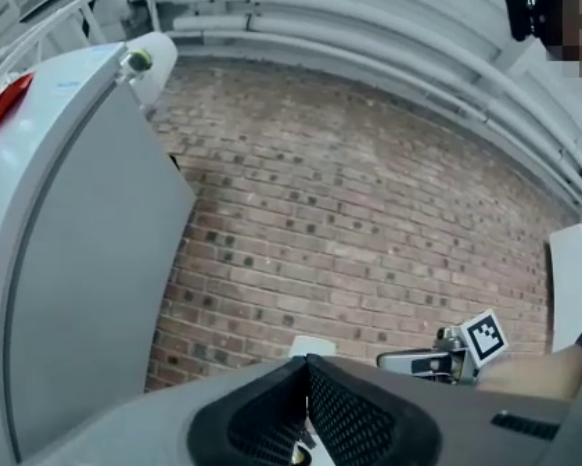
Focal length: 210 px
Does the surface at x=153, y=89 appear deeper in the image than the surface at x=402, y=76? Return a boolean. False
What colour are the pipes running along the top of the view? The pipes are white.
What is the true 3D distance from the spot at x=309, y=347 to the brick wall at x=363, y=232 (cm)? Just the number. 51.1
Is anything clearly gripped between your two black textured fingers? Nothing clearly gripped
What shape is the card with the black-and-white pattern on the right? Roughly square
Going by depth from the camera, is the brick wall at x=363, y=232 the nearer one relative to the spot at x=309, y=347? Return a boolean. False
